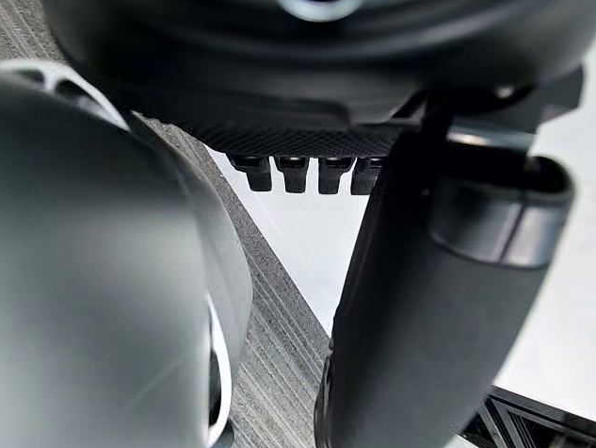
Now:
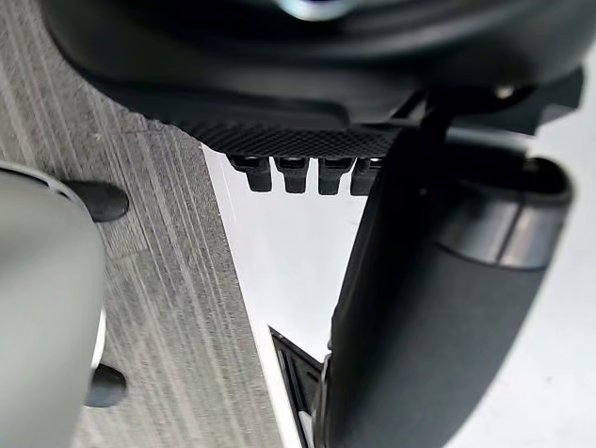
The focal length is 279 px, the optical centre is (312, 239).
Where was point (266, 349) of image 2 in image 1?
hidden
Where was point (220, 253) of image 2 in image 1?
[276, 273]
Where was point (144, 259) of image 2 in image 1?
hidden
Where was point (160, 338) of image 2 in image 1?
[248, 375]
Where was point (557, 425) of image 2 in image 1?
out of view
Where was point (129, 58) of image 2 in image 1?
on the gripper
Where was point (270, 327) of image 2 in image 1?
hidden
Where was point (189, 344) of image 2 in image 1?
[277, 372]
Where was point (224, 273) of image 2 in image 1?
[286, 292]
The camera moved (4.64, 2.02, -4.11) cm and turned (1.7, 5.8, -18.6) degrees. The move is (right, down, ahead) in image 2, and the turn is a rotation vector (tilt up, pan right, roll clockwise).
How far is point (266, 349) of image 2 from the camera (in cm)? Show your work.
Same point in image 1: hidden, so can't triangulate
Estimated depth ≈ 61.7 cm
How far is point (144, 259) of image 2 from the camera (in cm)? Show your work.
Same point in image 1: hidden, so can't triangulate
Estimated depth ≈ 53.8 cm
